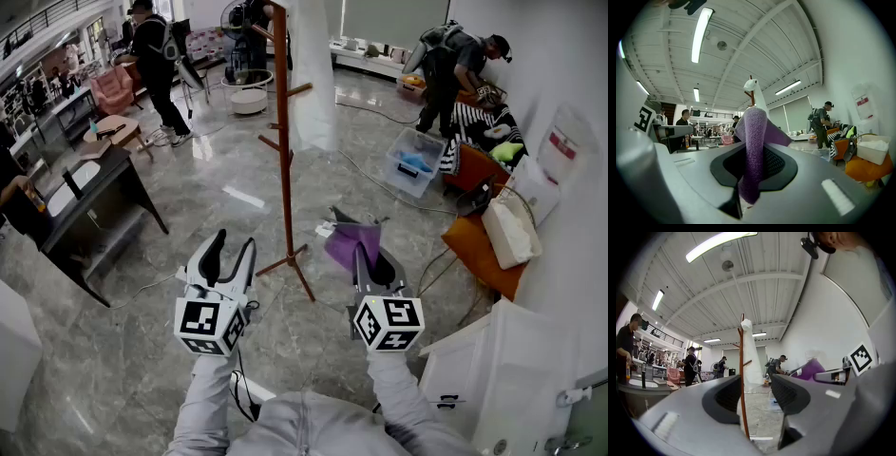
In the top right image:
The spot at pixel [778, 112] is at a depth of 445 cm.
In camera coordinates, the cloth at [752, 149] has a depth of 8 cm.
In this image, the depth of the spot at pixel [731, 108] is roughly 460 cm.
The camera sees the spot at pixel [746, 71] at a depth of 189 cm.
Out of the spot at pixel [811, 93] and the spot at pixel [697, 82], closest to the camera is the spot at pixel [697, 82].
From the camera's viewpoint, the farther of the spot at pixel [815, 135] and the spot at pixel [752, 154] is the spot at pixel [815, 135].
A straight line from the spot at pixel [811, 93] to the cloth at [752, 149] would be 436 cm long.
